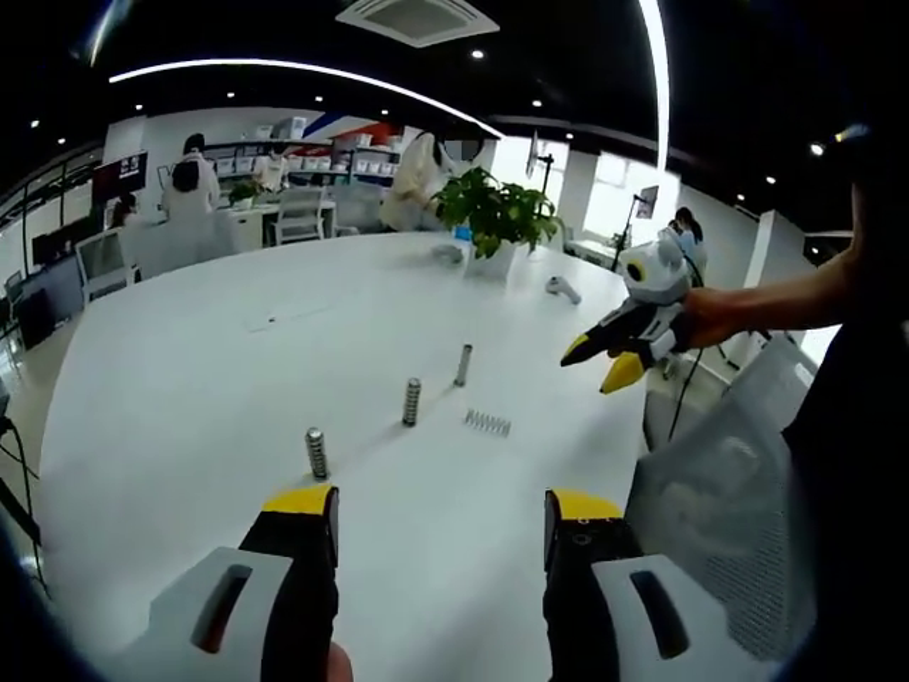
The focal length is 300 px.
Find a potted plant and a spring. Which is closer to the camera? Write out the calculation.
Potted plant: at (506, 216), depth ~ 76.2 cm
Spring: at (485, 422), depth ~ 34.3 cm
Comparison: 34.3 < 76.2
Closer: spring
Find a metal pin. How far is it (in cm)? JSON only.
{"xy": [469, 348], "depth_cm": 37.2}
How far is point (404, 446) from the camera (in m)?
0.29
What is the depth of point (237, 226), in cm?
207.5
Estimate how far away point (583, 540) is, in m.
0.07
